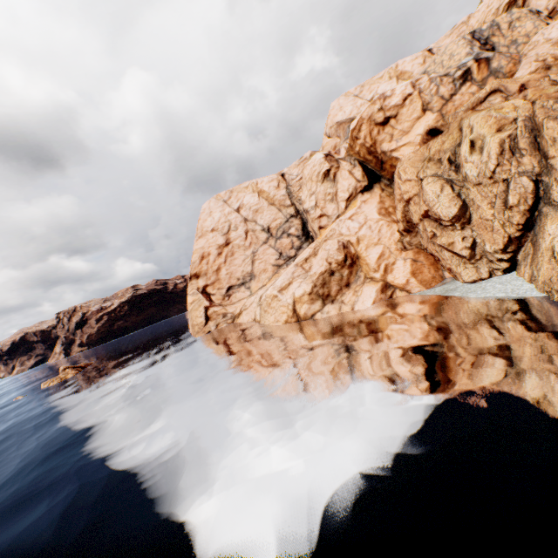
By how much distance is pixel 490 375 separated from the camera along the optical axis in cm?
1352

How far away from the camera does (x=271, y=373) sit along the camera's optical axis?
22.6m

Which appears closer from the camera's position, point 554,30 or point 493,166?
point 493,166

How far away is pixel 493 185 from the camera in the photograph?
73.6ft

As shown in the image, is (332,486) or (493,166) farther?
(493,166)

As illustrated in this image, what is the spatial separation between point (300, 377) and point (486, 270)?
743 inches

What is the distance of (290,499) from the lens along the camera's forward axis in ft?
35.0

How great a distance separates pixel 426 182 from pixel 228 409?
83.5 feet

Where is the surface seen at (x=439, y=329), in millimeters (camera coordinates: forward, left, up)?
(20047, -11558, -3602)

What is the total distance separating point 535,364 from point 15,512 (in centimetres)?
2916

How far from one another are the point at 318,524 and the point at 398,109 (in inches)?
1833

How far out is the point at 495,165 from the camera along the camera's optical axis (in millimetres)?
21922

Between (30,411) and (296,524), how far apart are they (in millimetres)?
45418

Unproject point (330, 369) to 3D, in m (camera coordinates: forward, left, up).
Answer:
(19.84, -3.69, -6.42)

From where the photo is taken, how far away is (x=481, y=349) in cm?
1586

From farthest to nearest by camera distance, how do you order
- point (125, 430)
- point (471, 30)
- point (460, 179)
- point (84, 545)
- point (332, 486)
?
1. point (471, 30)
2. point (460, 179)
3. point (125, 430)
4. point (84, 545)
5. point (332, 486)

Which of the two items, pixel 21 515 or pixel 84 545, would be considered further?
pixel 21 515

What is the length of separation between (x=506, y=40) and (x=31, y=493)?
6684 cm

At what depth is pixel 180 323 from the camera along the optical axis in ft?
253

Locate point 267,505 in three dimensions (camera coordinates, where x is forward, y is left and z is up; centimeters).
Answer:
(1077, 45, -873)

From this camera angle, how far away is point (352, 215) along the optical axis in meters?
39.5

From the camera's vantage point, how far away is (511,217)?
21.5 m

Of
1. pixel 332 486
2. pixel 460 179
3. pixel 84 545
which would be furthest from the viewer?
pixel 460 179
